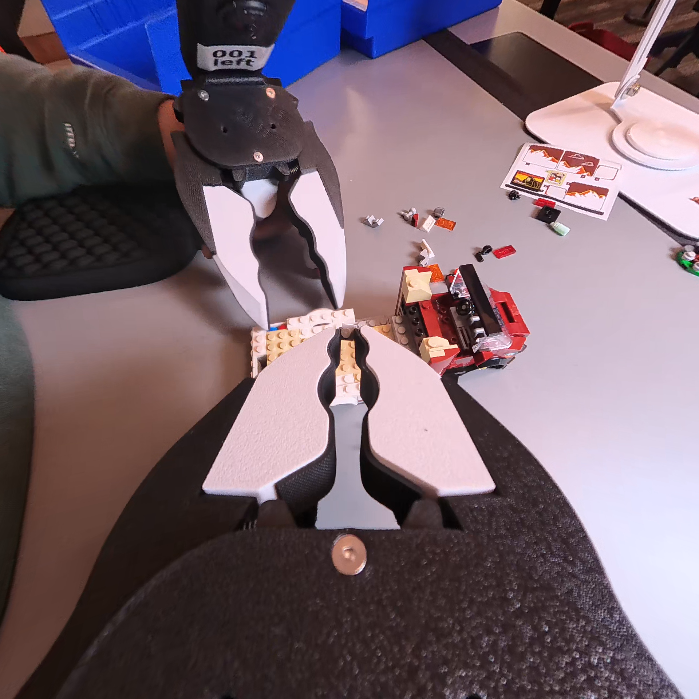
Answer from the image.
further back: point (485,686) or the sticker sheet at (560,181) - The sticker sheet at (560,181)
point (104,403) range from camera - 0.212 metres
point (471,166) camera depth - 0.308 metres
